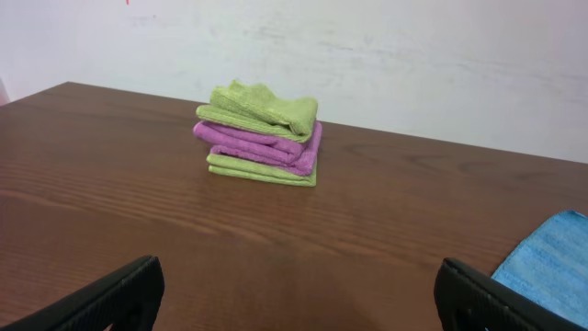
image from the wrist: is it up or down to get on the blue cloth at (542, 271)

I'd say down.

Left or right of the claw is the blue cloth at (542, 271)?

Should be right.

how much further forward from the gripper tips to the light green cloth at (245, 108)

That'd be 31.1 cm.

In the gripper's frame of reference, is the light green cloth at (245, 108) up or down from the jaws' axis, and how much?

The gripper should go 3.2 cm down.

